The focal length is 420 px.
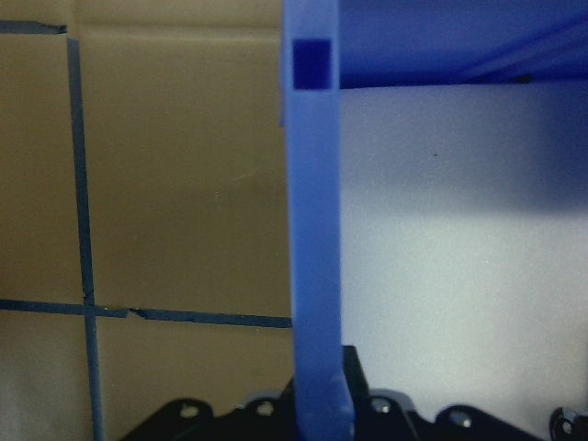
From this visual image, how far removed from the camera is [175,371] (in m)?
0.390

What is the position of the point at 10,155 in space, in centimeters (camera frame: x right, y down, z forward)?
(-24.6, -5.5, 36.2)

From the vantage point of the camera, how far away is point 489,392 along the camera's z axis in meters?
0.328

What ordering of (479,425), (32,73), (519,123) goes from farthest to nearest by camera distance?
1. (32,73)
2. (519,123)
3. (479,425)

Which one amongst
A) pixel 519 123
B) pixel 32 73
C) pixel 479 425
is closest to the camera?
pixel 479 425

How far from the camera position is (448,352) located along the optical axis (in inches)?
12.82

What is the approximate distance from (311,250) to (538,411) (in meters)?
0.323

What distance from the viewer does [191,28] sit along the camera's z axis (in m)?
0.336

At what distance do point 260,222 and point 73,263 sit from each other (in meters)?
0.172

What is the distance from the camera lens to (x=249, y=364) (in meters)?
0.384

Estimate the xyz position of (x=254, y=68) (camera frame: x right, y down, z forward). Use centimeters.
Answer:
(-3.4, -12.1, 33.9)

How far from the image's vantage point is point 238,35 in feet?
1.098

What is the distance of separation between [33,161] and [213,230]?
16.5 cm

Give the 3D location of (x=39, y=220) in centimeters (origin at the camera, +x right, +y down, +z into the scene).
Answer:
(-22.6, 0.1, 37.1)

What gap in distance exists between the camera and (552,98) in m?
0.291

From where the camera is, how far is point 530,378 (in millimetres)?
324

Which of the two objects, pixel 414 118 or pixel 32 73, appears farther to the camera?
pixel 32 73

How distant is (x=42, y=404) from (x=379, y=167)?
385mm

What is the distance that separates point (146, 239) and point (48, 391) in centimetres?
18.4

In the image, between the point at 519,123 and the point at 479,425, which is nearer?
the point at 479,425

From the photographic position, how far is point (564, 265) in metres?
0.310

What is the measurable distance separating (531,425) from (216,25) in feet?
1.305
